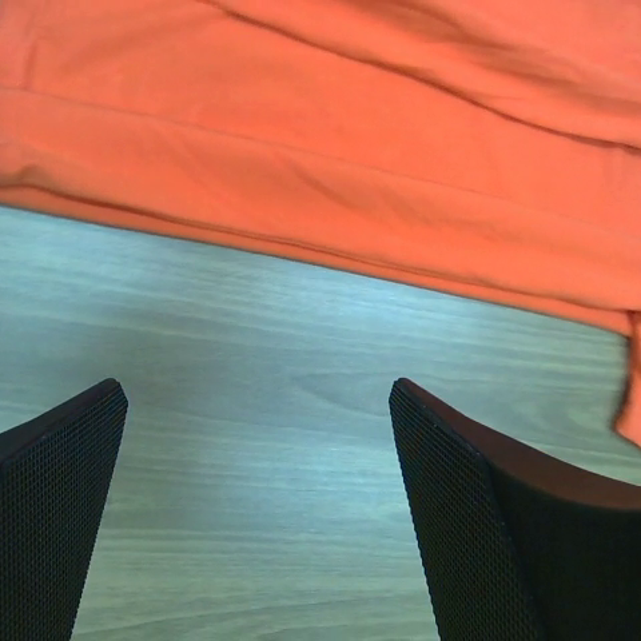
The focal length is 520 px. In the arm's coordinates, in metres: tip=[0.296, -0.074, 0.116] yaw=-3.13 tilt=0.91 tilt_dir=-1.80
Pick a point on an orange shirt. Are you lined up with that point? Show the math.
Orange shirt: pixel (493, 150)
Where the gripper would land if it went straight down: (198, 358)
Gap right in the image ≈ 0.163 m
Gap up in the image ≈ 0.112 m
Image right, in the arm's axes = (cos(yaw), sin(yaw)) = (cos(-3.13), sin(-3.13)) = (-1.000, -0.012)
Image up, in the arm's axes = (-sin(yaw), cos(yaw)) = (0.012, -1.000)
Move = gap right × image right + gap up × image up = 0.163 × (-1.000, -0.012) + 0.112 × (0.012, -1.000) = (-0.162, -0.114) m
Goal = tip + move = (0.296, -0.074) + (-0.162, -0.114) = (0.134, -0.188) m
Distance to move = √((-0.162)² + (-0.114)²) = 0.198 m
Lined up (within 0.02 m)? 0.198 ≥ 0.02, so no
